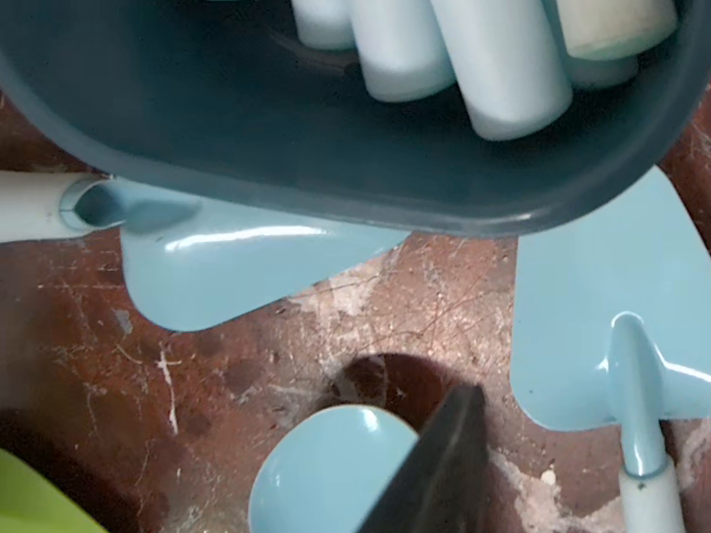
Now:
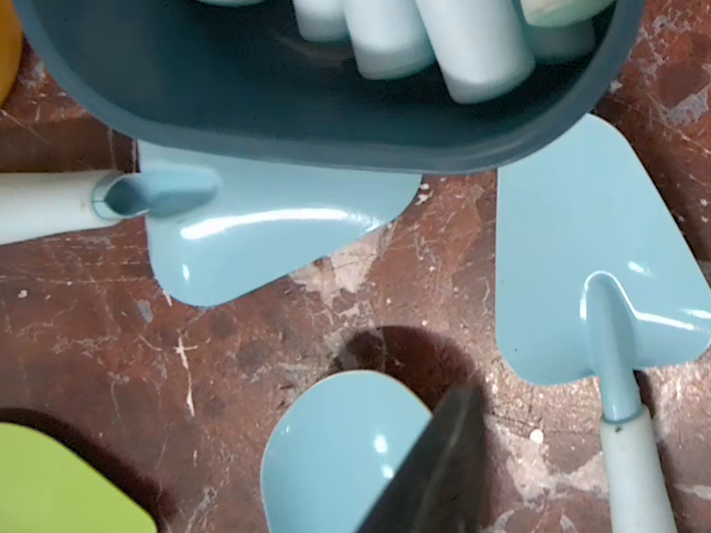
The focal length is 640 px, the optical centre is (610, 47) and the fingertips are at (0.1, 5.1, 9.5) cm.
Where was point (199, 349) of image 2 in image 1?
[183, 365]
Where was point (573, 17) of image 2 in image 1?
[624, 53]
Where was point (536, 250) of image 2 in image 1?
[558, 289]
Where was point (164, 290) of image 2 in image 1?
[140, 311]
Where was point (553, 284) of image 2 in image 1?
[575, 322]
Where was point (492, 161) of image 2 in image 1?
[524, 227]
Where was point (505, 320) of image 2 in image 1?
[520, 357]
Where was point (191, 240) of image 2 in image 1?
[172, 256]
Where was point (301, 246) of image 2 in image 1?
[297, 270]
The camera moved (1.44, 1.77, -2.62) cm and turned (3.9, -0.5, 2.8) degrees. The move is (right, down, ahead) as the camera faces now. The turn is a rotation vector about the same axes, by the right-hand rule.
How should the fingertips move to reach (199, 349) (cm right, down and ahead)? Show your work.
In image 1: (183, 365)
Lens distortion: small
Corrected for the turn = (183, 365) rotated by (-3.9, 0.5, -2.8) degrees = (192, 441)
Disparity in y = 441 - 349 = 92 px
Pixels from centre = 441 - 47 = 394 px
Depth = (focal length * move down - pixels from centre * move ahead) / disparity = (640 * 1.77 - 394 * (-2.62)) / 92 = (1132.8 - (-1032.28)) / 92 = 2165.08 / 92 = 23.5 cm
Right of the camera: about -15.1 cm
Down from the camera: about 10.4 cm
Offset = (right, down, depth) - fingertips = (-15.1, 10.4, 23.5) - (0.1, 5.1, 9.5) = (-15.2, 5.3, 14.0) cm
Would closing now pinch that exact spot? no
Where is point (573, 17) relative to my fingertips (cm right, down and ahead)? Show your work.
In image 1: (624, 53)
Lens distortion: small
Corrected for the turn = (624, 53) rotated by (-3.9, 0.5, -2.8) degrees = (631, 96)
Disparity in y = 96 - 17 = 79 px
Pixels from centre = 96 - 47 = 49 px
Depth = (focal length * move down - pixels from centre * move ahead) / disparity = (640 * 1.77 - 49 * (-2.62)) / 79 = (1132.8 - (-128.38)) / 79 = 1261.18 / 79 = 16.0 cm
Right of the camera = (x - centre x) * depth / focal length = (573 - 610) * 16.0 / 640 = -0.9 cm
Down from the camera = (y - centre y) * depth / focal length = (17 - 47) * 16.0 / 640 = -0.8 cm
Offset = (right, down, depth) - fingertips = (-0.9, -0.8, 16.0) - (0.1, 5.1, 9.5) = (-1.0, -5.9, 6.5) cm
Would closing now pinch that exact spot? no
